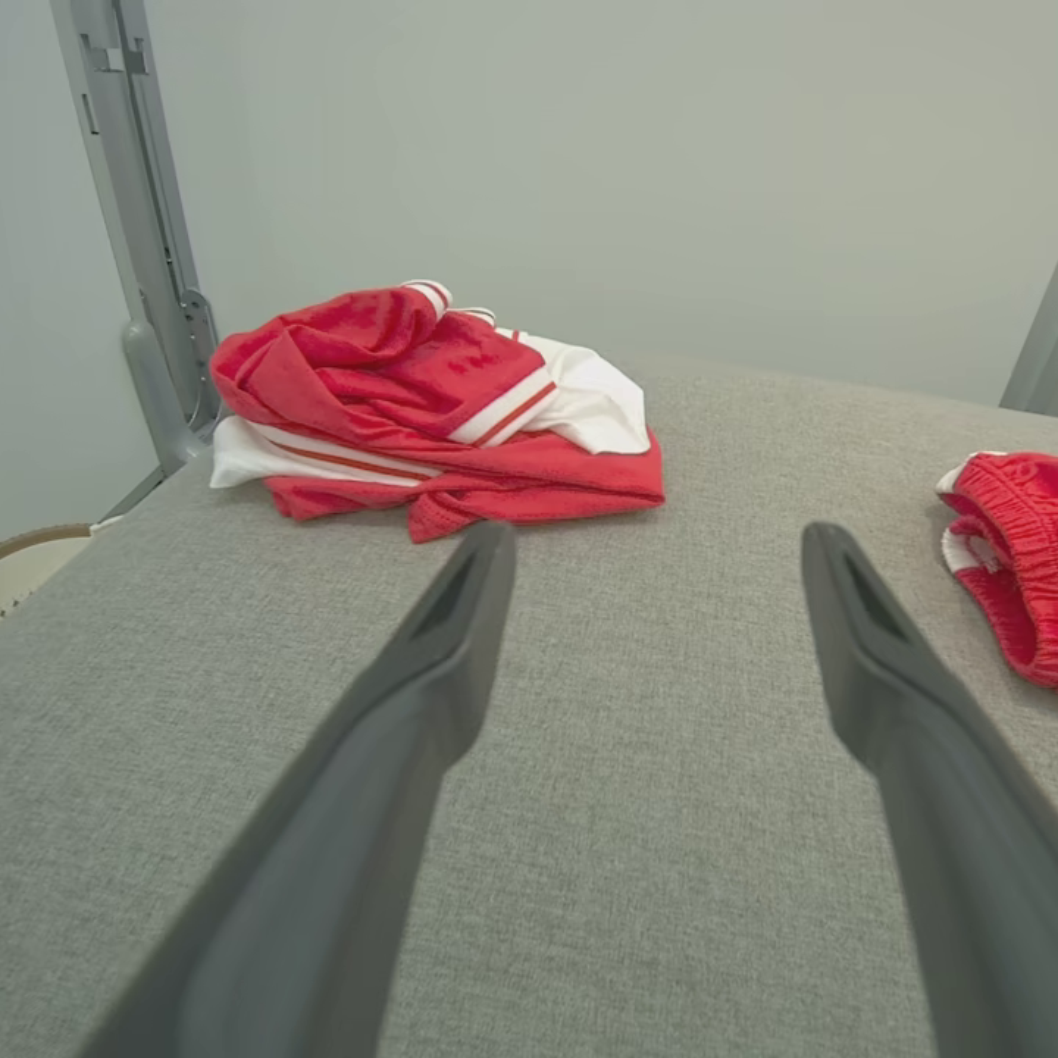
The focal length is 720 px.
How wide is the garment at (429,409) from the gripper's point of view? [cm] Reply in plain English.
A gripper closing on the garment at (429,409) needs an opening of about 11.5 cm.
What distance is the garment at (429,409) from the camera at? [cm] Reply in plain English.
The distance between the lens and the garment at (429,409) is 34.0 cm.
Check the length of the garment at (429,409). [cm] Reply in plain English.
The longest visible dimension of the garment at (429,409) is 20.7 cm.
